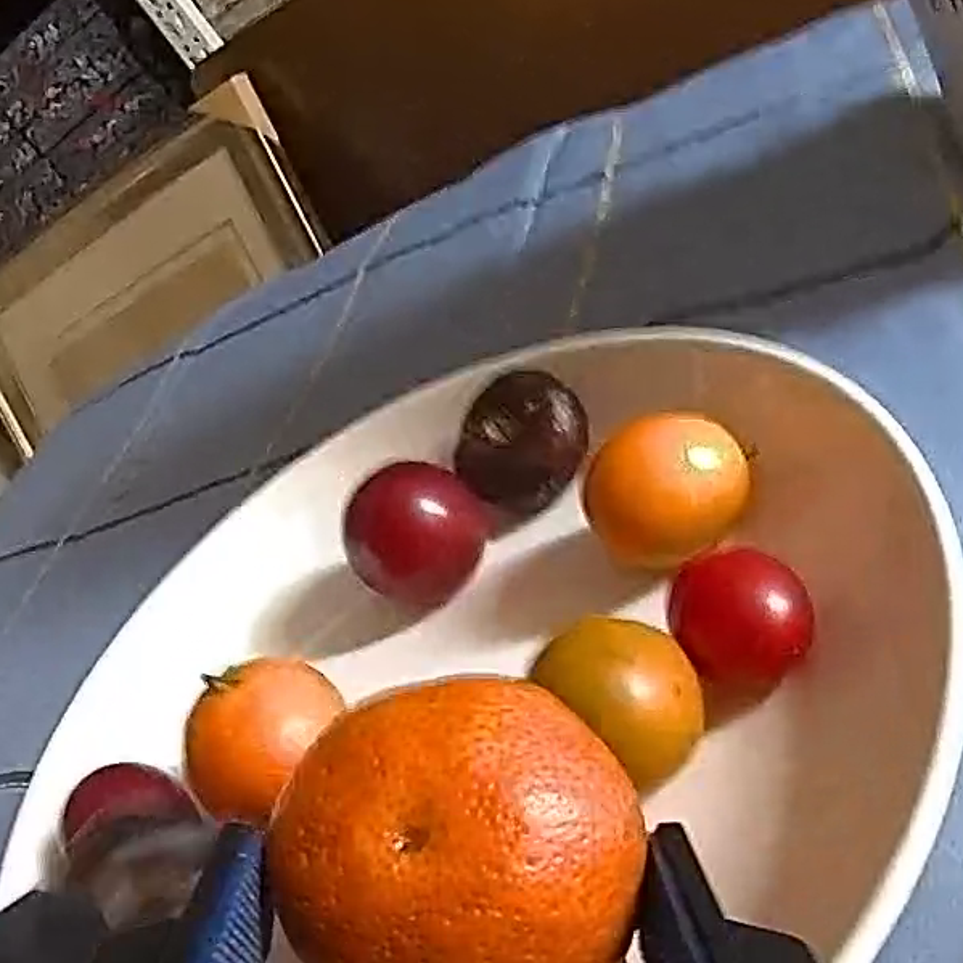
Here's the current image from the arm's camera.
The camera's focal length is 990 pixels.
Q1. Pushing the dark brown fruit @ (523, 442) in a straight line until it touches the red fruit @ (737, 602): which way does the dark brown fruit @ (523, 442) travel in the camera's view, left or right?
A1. right

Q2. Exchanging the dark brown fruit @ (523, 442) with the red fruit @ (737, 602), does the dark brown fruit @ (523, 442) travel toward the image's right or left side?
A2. right

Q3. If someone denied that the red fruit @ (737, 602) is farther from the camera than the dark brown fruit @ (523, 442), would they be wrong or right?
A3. right

